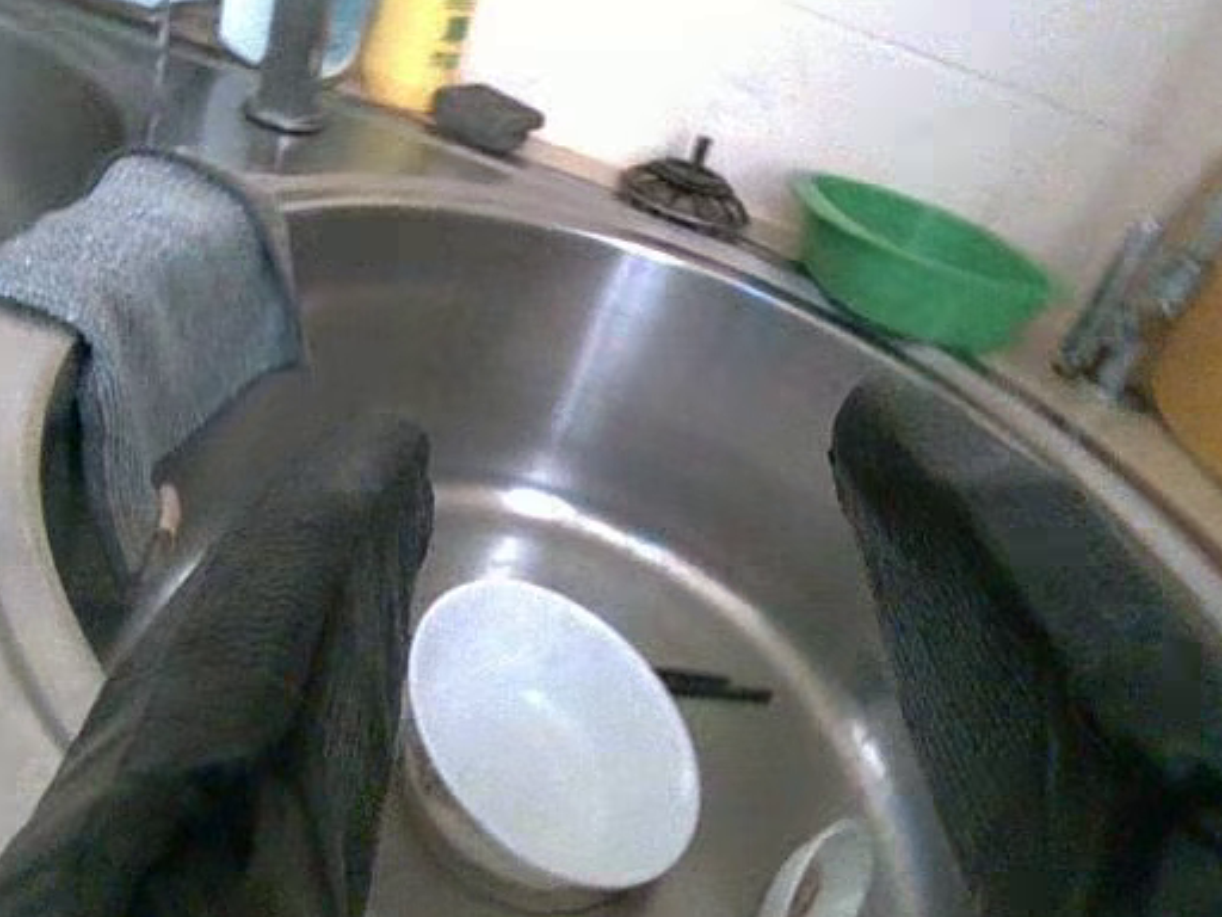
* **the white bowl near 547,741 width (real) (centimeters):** 13.7
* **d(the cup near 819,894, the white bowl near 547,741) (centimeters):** 12.1
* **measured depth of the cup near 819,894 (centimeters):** 37.9
